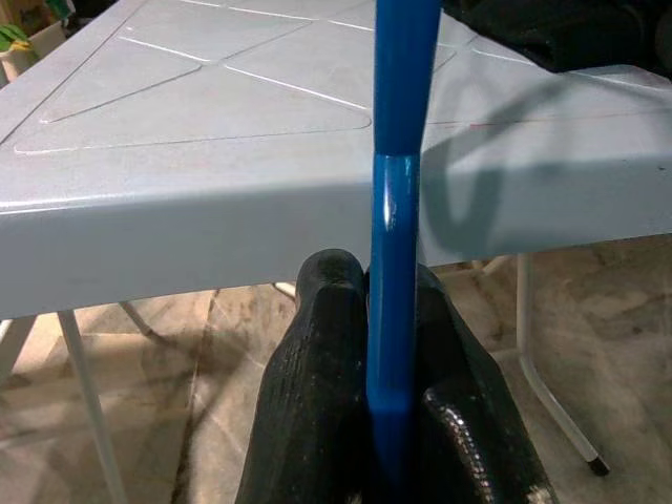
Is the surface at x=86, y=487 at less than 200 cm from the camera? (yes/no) yes
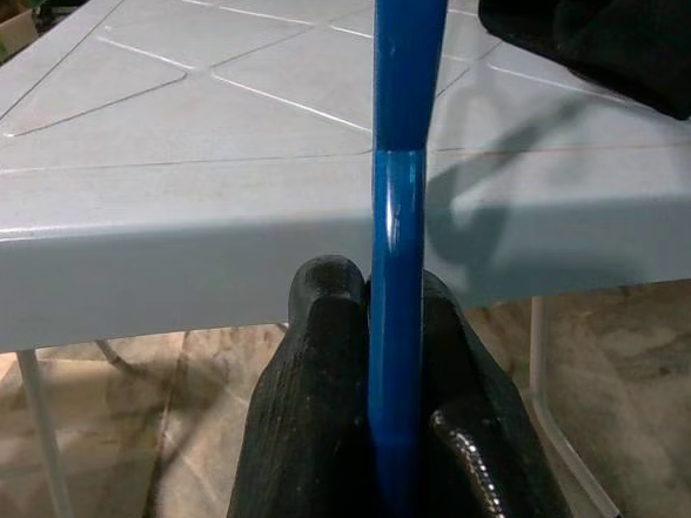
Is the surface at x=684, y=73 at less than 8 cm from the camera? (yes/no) no
